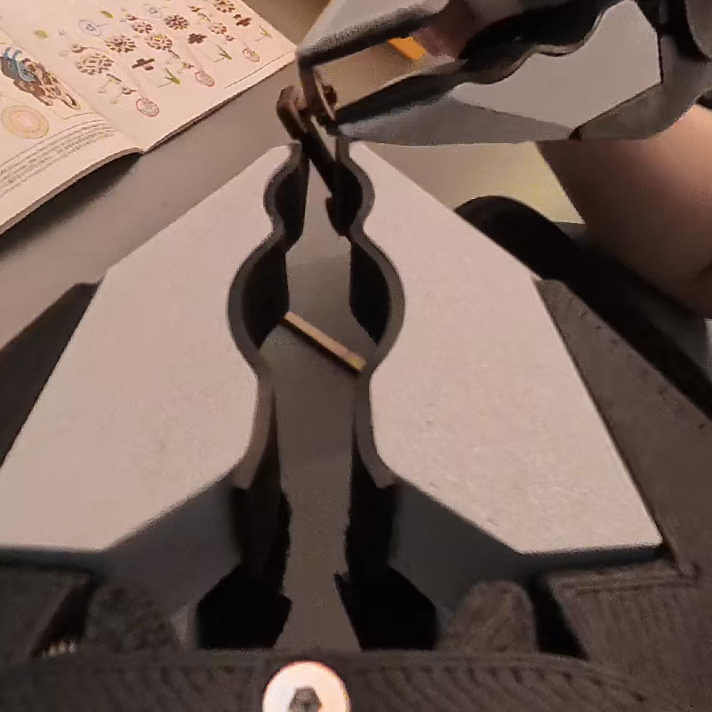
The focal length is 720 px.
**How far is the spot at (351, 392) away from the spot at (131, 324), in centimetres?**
Around 18.2 cm.

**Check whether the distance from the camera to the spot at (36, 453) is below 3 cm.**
No.

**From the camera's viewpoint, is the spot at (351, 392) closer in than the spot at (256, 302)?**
No.

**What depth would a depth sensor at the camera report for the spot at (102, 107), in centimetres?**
Around 26.4 cm.

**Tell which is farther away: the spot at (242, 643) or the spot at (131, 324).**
The spot at (242, 643).

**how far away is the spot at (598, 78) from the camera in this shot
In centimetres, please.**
Around 16.9 cm.

